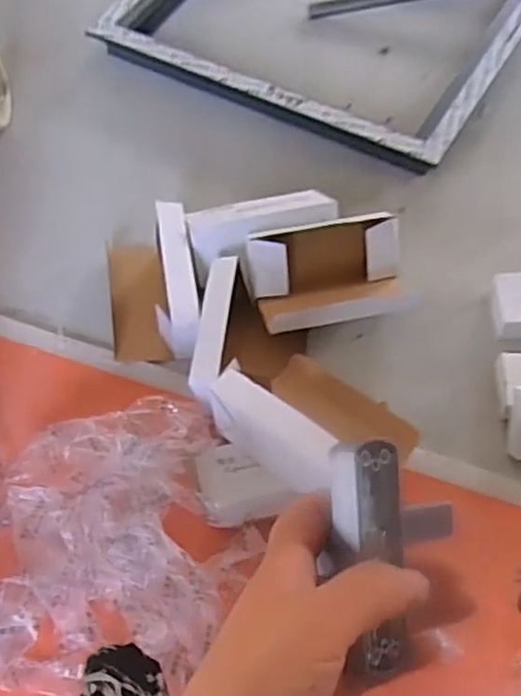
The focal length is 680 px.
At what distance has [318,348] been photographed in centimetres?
102.5

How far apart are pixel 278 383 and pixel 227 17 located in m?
0.900

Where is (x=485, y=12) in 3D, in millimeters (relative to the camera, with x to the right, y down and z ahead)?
(425, -621, 1415)

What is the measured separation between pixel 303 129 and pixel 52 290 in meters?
0.501

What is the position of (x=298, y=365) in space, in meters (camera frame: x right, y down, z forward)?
(0.052, 0.026, 0.944)

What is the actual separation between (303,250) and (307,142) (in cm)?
25.6

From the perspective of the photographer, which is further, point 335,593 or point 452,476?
point 452,476

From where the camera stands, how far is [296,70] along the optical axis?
4.531 ft

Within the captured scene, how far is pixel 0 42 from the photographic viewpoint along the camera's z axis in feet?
4.663

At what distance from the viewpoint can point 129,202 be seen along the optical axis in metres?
1.184

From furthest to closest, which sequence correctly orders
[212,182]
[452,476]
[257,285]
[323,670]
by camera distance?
[212,182]
[257,285]
[452,476]
[323,670]

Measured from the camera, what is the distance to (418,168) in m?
1.211

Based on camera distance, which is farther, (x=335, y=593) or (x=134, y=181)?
(x=134, y=181)

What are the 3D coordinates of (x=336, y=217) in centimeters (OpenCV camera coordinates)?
(11.6, -19.3, 108.6)

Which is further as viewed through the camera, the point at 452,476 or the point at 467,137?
the point at 467,137

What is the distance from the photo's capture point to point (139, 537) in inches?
29.59

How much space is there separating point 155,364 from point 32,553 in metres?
0.352

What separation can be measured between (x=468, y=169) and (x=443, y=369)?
0.412 meters

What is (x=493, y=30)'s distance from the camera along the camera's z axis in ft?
4.545

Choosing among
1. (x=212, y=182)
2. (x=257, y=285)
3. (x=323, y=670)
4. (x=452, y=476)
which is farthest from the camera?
(x=212, y=182)

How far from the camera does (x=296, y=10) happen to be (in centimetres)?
148.4

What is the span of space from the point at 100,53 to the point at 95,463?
0.889 meters

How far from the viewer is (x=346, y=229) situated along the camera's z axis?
1.067 meters
